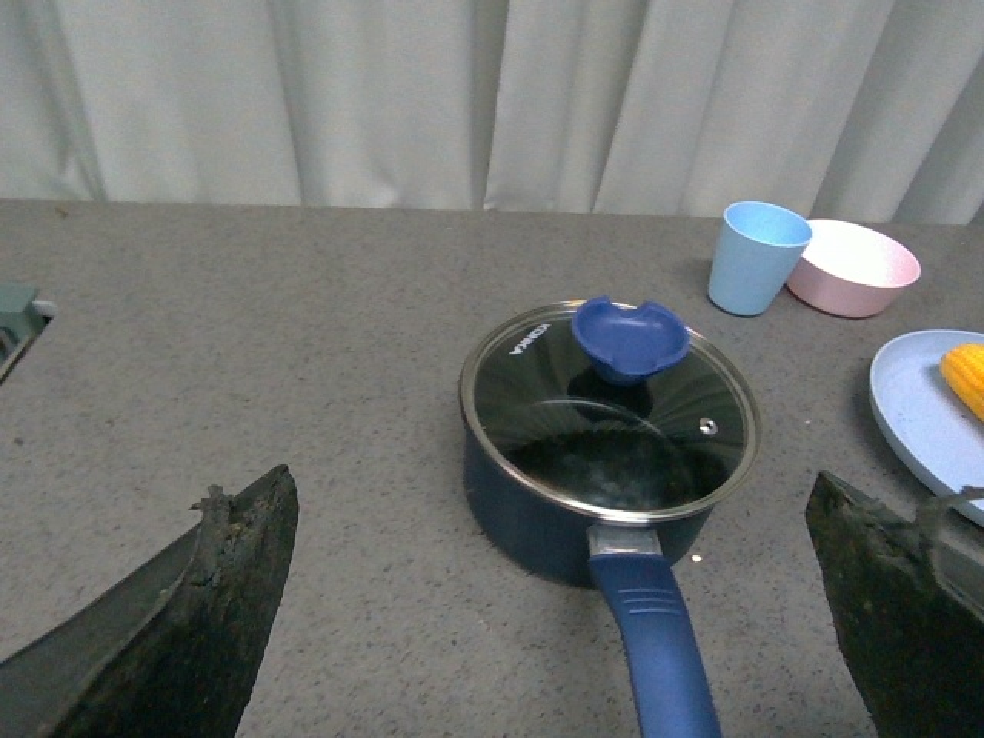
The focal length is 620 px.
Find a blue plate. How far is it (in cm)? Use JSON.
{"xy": [930, 429], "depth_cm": 46.1}
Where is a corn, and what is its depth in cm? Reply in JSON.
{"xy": [961, 365], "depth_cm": 47.0}
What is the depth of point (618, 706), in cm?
30.9
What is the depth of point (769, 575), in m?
0.370
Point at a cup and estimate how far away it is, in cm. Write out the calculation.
Pixel: (757, 275)
Endpoints: (746, 315), (772, 204)
Span in pixels = sqrt((772 - 746)^2 + (315 - 204)^2) = 114 px
True span ≈ 10.4 cm
Distance from the camera = focal length * true span / span in pixels = 620 * 10.4 / 114 = 56.6 cm
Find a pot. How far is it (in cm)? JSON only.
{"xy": [551, 500], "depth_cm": 29.6}
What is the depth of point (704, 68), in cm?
58.5
